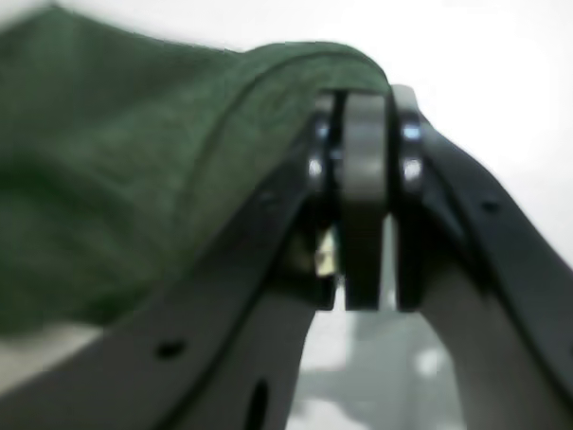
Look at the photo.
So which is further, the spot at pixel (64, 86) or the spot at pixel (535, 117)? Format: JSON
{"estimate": "spot at pixel (64, 86)"}

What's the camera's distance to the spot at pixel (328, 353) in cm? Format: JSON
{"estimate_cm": 25.8}

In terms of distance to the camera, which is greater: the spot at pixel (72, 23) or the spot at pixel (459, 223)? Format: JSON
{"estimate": "spot at pixel (72, 23)"}

